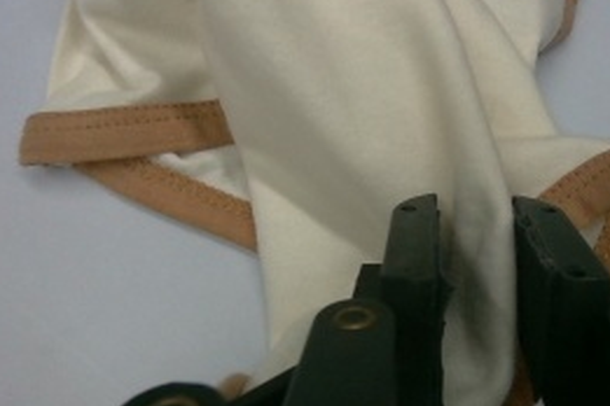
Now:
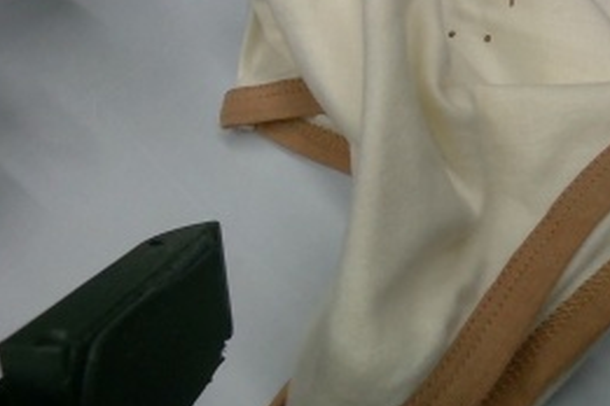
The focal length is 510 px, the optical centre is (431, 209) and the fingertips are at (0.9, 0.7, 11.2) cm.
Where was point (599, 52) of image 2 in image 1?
[511, 100]
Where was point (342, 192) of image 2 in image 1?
[206, 259]
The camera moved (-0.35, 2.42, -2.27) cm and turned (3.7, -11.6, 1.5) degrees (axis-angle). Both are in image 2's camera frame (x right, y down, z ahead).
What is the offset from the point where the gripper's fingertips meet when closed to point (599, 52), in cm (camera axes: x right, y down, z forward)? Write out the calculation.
Match in image 1: (511, 100)
Lens distortion: small
With the camera's turn undone = (511, 100) rotated by (-3.7, 11.6, -1.5) degrees = (618, 126)
Shift in y = 126 − 52 = 74 px
Pixels from centre = 126 − 209 = -83 px
Depth = (focal length × move down − pixels from centre × move ahead) ÷ shift = (510 × 2.42 − (-83) × (-2.27)) ÷ 74 = (1234.2 − 188.41) ÷ 74 = 1045.79 ÷ 74 = 14.1 cm
Right of the camera = (x − centre x) × depth ÷ focal length = (599 − 431) × 14.1 ÷ 510 = 4.6 cm
Down from the camera = (y − centre y) × depth ÷ focal length = (52 − 209) × 14.1 ÷ 510 = -4.3 cm
Offset = (right, down, depth) − fingertips = (4.6, -4.3, 14.1) − (0.9, 0.7, 11.2) = (3.7, -5.0, 2.9) cm
Between the fingers? no
